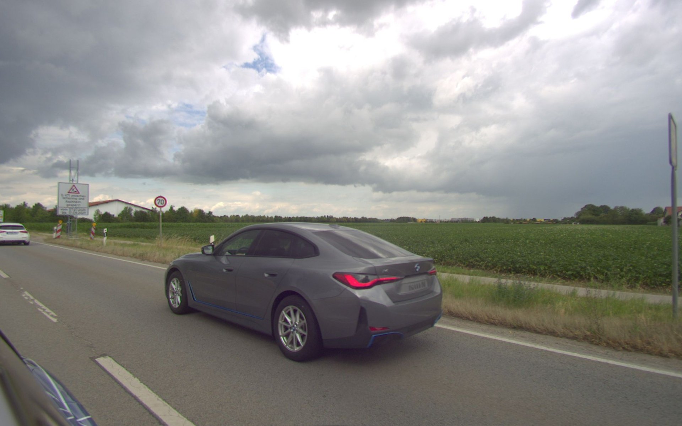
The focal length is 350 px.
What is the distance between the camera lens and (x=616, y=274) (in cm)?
1024

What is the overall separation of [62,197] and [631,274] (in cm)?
3442

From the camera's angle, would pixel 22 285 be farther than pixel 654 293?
No

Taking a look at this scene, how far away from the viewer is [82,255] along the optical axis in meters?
16.8

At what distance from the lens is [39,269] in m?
11.3

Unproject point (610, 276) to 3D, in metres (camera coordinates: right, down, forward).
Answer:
(8.04, 1.85, 10.37)

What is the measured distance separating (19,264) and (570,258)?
64.5ft

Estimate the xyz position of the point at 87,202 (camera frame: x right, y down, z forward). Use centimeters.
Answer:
(-1998, -71, 2853)

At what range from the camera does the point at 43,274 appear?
1007 cm

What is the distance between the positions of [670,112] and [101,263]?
54.3 feet

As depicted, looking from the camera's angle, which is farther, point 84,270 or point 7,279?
point 84,270

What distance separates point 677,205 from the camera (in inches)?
196

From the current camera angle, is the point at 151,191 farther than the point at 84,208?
No

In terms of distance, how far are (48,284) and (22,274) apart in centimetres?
293

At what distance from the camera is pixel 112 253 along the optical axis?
1682 cm

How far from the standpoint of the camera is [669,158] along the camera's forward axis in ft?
15.5

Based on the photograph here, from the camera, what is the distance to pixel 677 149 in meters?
4.74

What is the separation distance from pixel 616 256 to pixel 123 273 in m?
16.2

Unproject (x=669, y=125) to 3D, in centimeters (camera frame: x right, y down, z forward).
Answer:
(443, -112, 471)

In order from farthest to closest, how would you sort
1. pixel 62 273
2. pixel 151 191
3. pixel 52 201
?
pixel 52 201 > pixel 151 191 > pixel 62 273

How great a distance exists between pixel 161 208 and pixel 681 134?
18877mm

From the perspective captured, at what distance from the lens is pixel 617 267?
10.3 m

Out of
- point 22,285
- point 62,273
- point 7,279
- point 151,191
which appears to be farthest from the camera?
point 151,191
